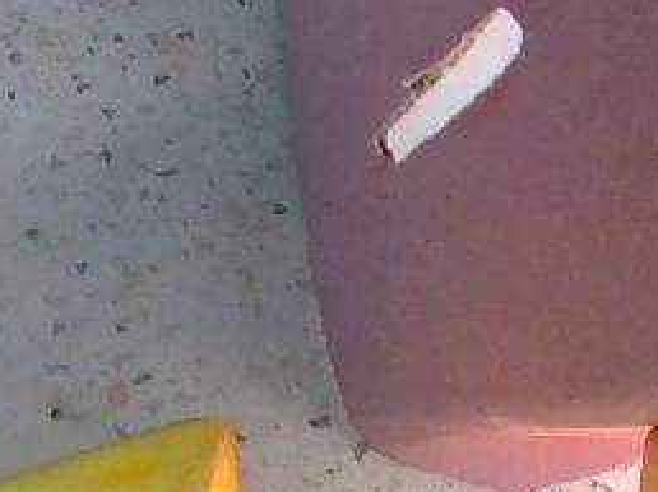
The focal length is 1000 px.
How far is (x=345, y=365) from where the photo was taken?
0.149 metres

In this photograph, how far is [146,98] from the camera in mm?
157

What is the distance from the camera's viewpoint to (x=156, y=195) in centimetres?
15.4

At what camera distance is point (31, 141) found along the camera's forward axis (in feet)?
0.498

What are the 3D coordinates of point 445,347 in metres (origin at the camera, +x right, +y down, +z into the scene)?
(0.013, 0.011, 0.111)

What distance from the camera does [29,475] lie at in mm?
84

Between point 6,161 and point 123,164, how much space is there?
0.017 m

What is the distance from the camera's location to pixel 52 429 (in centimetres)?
14.6

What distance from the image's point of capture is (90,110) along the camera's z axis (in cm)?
15.5

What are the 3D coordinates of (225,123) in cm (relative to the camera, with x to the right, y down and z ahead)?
(-1.6, -2.0, 15.9)

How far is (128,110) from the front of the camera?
0.511 ft

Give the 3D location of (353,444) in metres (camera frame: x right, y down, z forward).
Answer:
(0.004, 0.029, 0.154)

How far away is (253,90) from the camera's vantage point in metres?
0.161
